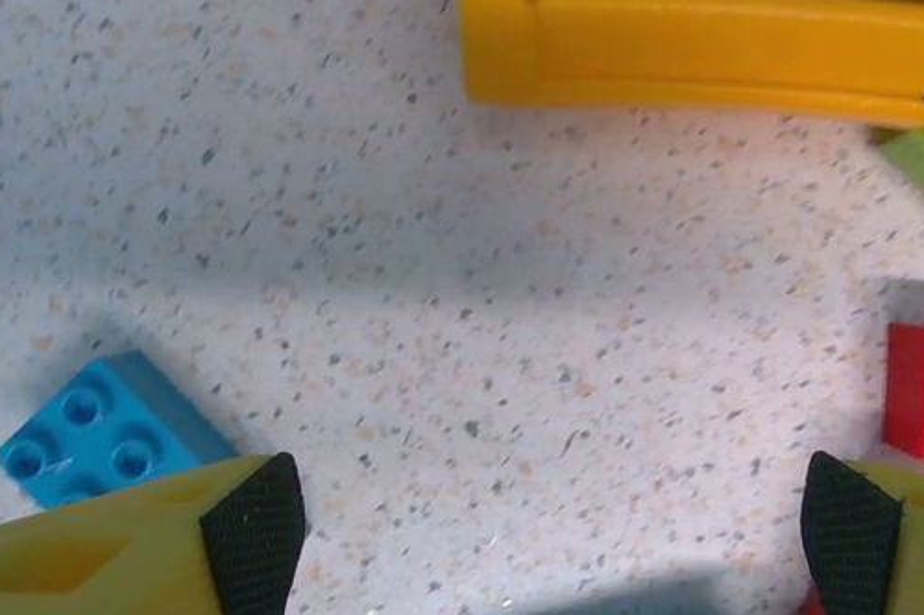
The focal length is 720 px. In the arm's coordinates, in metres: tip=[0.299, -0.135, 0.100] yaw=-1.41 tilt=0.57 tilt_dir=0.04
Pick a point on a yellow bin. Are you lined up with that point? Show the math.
Yellow bin: at (729, 48)
Going straight down, the gripper lands at: (528, 399)
Error right in the image ≈ 0.041 m
Error up in the image ≈ 0.077 m
Image right, in the arm's axes = (cos(yaw), sin(yaw)) = (cos(-1.41), sin(-1.41)) = (0.160, -0.987)
Image up, in the arm's axes = (-sin(yaw), cos(yaw)) = (0.987, 0.160)
Move = error right × image right + error up × image up = 0.041 × (0.160, -0.987) + 0.077 × (0.987, 0.160) = (0.083, -0.028) m
Target = tip + move = (0.299, -0.135) + (0.083, -0.028) = (0.382, -0.163) m
Length of the move = √(0.083² + (-0.028)²) = 0.088 m
Lined up (within 0.02 m)? 0.088 ≥ 0.02, so no
